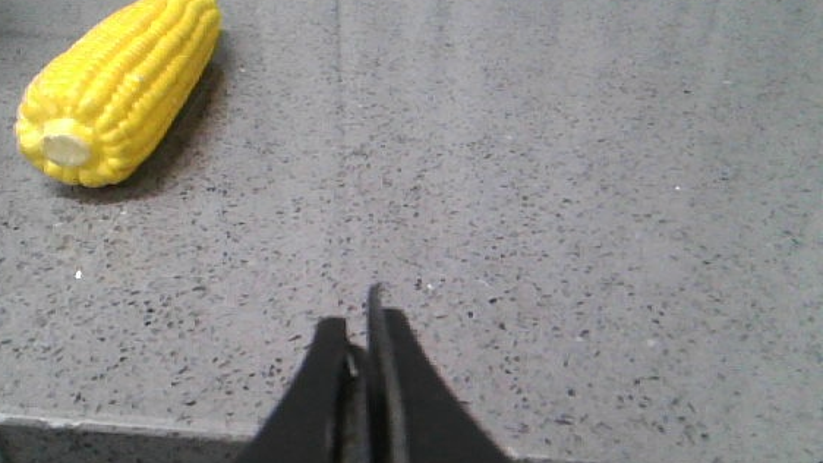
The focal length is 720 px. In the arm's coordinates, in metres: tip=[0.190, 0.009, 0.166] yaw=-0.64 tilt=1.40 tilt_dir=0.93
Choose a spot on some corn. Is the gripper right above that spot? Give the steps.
Corn: pixel (122, 88)
Going straight down, the gripper lands: below the picture
Offset right in the picture ~ -0.089 m
Offset up in the picture ~ 0.165 m
Picture right, in the arm's axes = (cos(yaw), sin(yaw)) = (cos(-0.64), sin(-0.64)) = (0.802, -0.597)
Picture up, in the arm's axes = (-sin(yaw), cos(yaw)) = (0.597, 0.802)
Move = offset right * picture right + offset up * picture up = -0.089 * (0.802, -0.597) + 0.165 * (0.597, 0.802) = (0.027, 0.185) m
New position = tip + move = (0.190, 0.009) + (0.027, 0.185) = (0.217, 0.194) m
Distance to move = sqrt(0.027**2 + 0.185**2) = 0.187 m
Lined up (within 0.02 m)? 0.187 >= 0.02, so no
